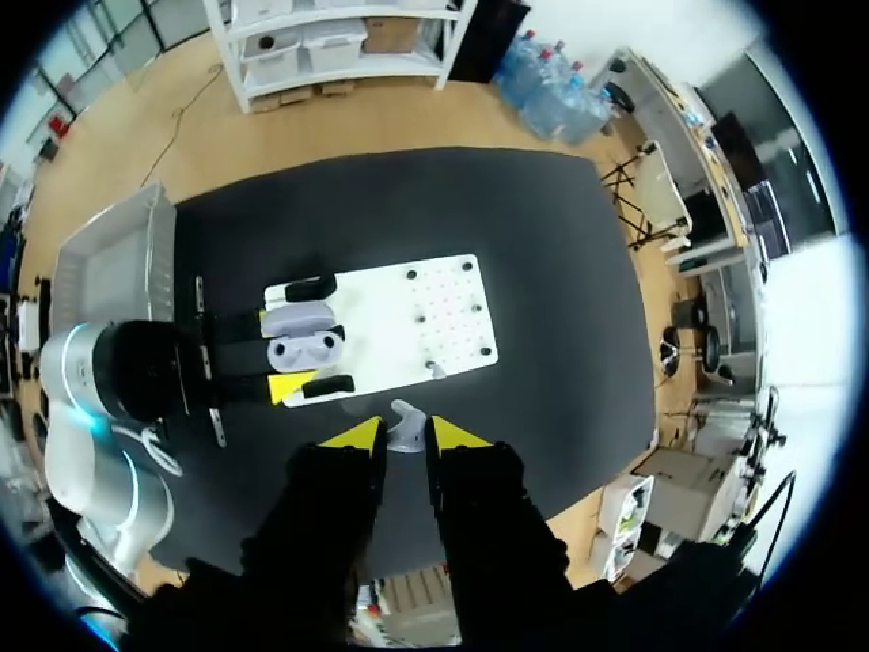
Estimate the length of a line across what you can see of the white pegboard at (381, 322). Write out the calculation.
Physical size ~ 15.6 cm
Opposite edges: (372, 269), (393, 387)
Size in pixels = sqrt((393 - 372)**2 + (387 - 269)**2) = 120 px
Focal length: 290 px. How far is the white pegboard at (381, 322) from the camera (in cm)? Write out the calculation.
Distance = focal length * physical size / size in pixels = 290 * 15.6 / 120 = 37.7 cm
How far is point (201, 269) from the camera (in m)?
0.33
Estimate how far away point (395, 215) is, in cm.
39.4
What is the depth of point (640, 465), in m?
1.24
